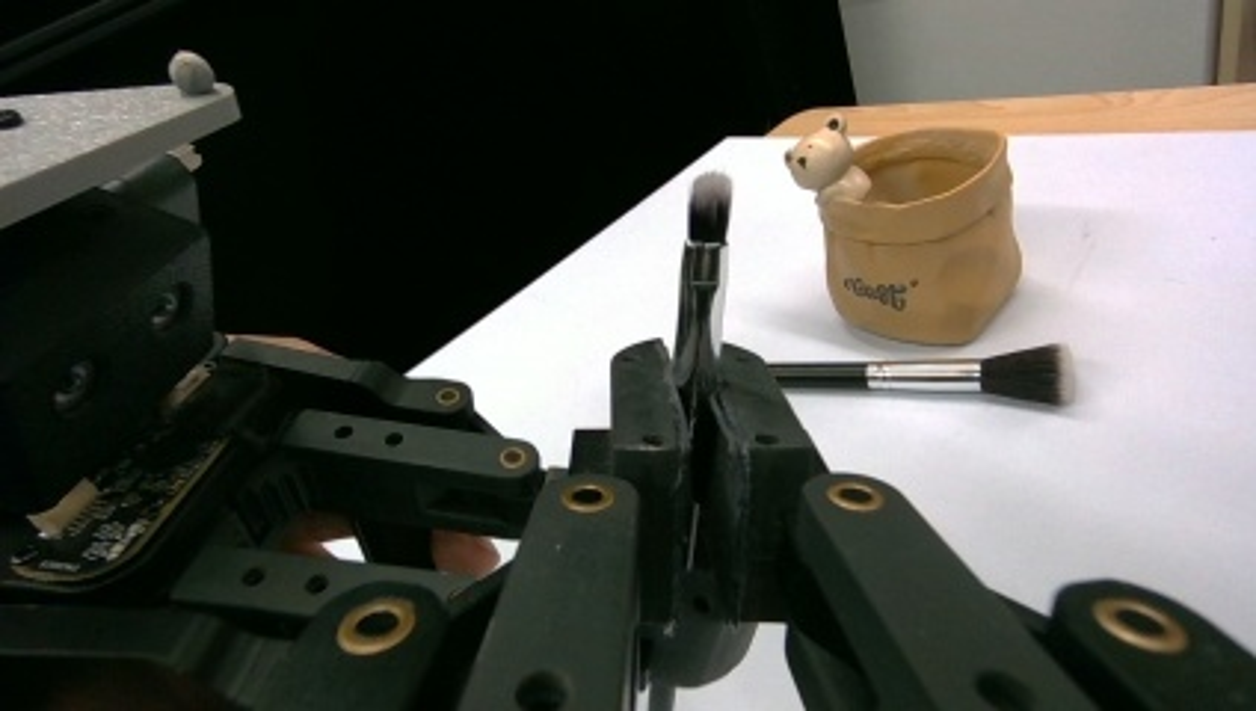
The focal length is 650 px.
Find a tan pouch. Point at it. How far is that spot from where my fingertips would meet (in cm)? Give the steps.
Where the fingertips would meet: pixel (678, 392), depth ≈ 11.2 cm
Tan pouch: pixel (922, 250), depth ≈ 26.2 cm
Forward = object depth - fingertip depth = 26.2 - 11.2 = 15.0 cm
Right of the fingertips ≈ 11.2 cm
Down from the fingertips ≈ -4.9 cm
Straight-line distance = sqrt(forward^2 + right^2 + down^2) = sqrt(15.0^2 + 11.2^2 + (-4.9)^2) = 19.4 cm
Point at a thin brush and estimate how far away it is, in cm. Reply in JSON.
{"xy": [1026, 374], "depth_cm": 24.3}
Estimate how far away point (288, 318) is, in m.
0.929
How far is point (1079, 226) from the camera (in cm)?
31.7
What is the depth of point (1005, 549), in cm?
21.0
